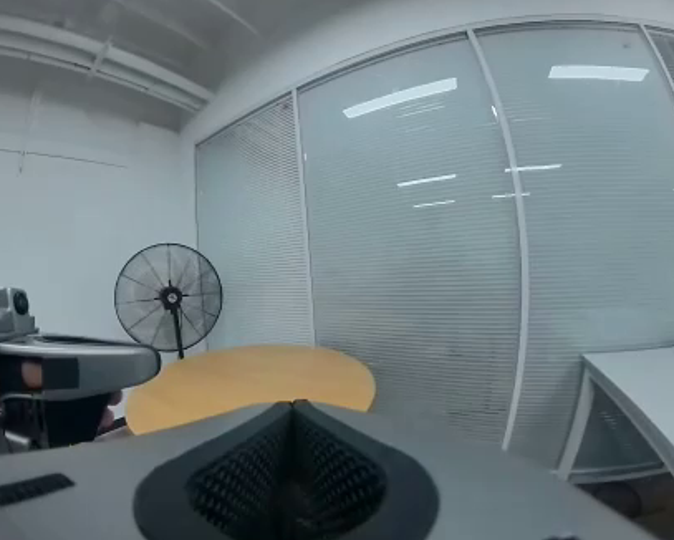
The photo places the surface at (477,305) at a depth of 1.12m.
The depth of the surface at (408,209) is 1.24m.
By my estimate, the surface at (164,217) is 1.83m from the camera.
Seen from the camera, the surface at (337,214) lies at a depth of 1.40m.
